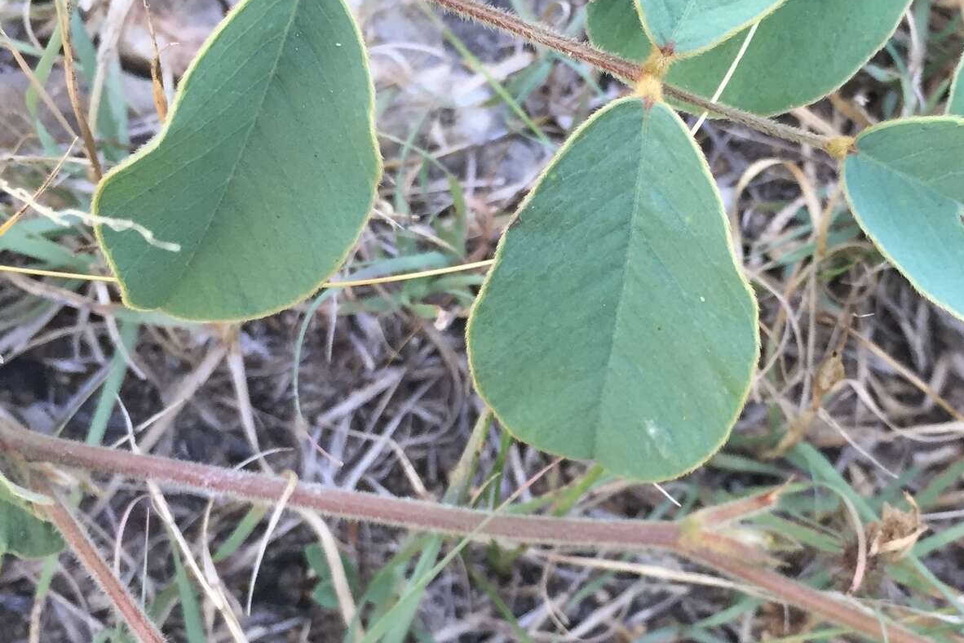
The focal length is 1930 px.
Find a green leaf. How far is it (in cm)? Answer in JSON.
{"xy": [618, 302], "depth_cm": 22.0}
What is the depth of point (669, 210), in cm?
21.6
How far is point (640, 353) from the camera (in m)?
0.220
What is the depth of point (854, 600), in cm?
28.1
